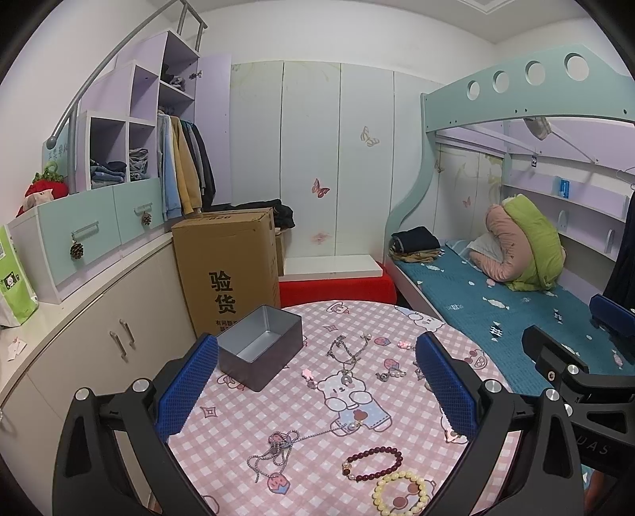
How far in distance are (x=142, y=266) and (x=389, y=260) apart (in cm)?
153.3

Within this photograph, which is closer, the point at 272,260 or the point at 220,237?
the point at 220,237

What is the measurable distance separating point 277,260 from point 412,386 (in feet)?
3.658

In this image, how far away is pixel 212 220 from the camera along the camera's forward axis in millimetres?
993

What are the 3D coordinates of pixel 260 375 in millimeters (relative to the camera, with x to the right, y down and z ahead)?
(-89, 168, 343)

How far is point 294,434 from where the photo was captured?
0.276 metres

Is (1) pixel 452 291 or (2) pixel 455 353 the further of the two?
(1) pixel 452 291

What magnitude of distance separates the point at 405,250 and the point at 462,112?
3.174 ft

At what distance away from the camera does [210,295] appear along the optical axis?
1.085m

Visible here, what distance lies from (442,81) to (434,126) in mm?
549

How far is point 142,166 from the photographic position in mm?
892

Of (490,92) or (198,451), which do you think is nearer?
(198,451)

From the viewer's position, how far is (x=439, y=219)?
177.9cm

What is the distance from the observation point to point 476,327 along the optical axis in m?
0.894

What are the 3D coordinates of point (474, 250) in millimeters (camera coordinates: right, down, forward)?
(1108, -113, 1496)

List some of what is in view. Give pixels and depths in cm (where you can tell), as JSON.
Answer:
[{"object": "tangled silver necklace", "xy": [347, 351]}, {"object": "pink clip", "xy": [404, 344], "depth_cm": 44.3}, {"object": "round table", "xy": [238, 420], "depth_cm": 28.9}, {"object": "dark red bead bracelet", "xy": [372, 463]}, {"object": "open grey tin box", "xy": [260, 351]}, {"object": "silver chain", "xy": [278, 448]}]

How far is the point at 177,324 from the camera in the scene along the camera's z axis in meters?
1.001

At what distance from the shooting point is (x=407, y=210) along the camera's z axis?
5.651 feet
